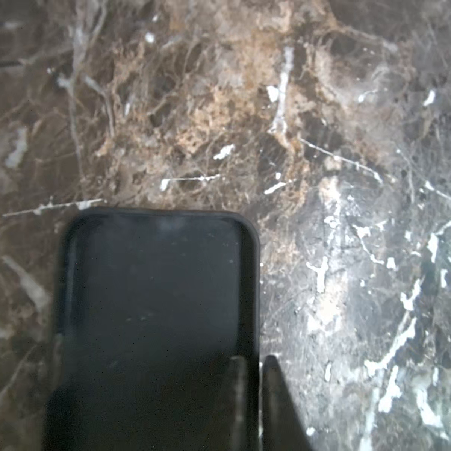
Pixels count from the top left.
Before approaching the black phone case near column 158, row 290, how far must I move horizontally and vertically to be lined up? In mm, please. 38 mm left, 20 mm up
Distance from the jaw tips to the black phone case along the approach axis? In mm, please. 19 mm
